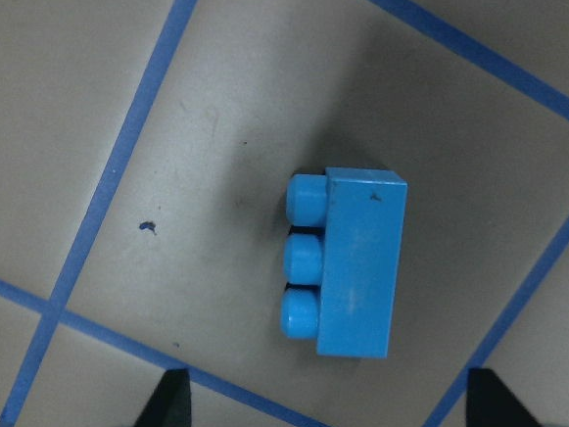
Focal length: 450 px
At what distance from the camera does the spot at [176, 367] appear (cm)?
About 28 cm.
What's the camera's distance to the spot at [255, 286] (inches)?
Maybe 10 in.
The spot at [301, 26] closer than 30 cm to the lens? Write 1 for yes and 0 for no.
1
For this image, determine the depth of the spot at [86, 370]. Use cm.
Maybe 28 cm.
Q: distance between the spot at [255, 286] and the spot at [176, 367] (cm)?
Straight line: 7 cm.
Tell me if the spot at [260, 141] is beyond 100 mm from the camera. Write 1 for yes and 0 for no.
1
